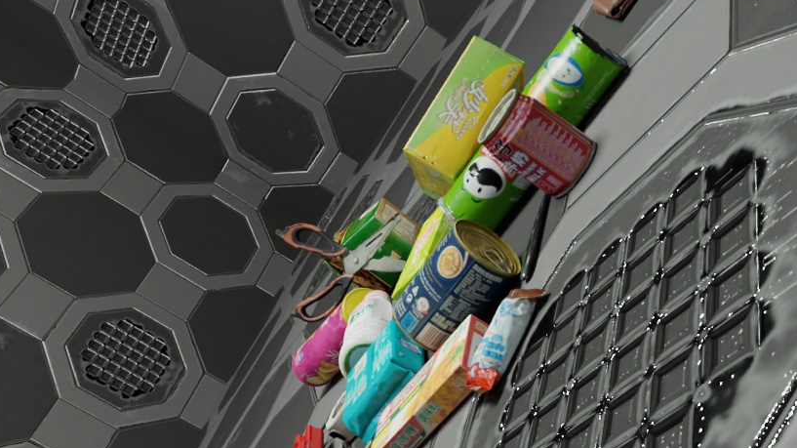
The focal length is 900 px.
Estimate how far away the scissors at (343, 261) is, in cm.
127.9
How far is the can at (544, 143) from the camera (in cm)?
84.4
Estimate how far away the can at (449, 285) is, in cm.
84.8
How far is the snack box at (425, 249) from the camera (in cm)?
120.2
